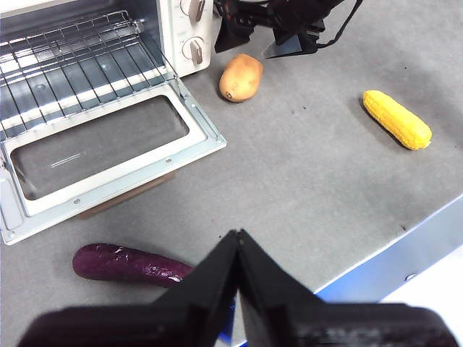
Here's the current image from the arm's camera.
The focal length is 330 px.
Along the approach vector, what's the offset from the TCP to the eggplant?
=> 221 mm
How far is the eggplant displaced sideways from the gripper fingers?
=> 125 mm left
wrist view, how much up or down to line the jaws with the eggplant?
=> 165 mm down
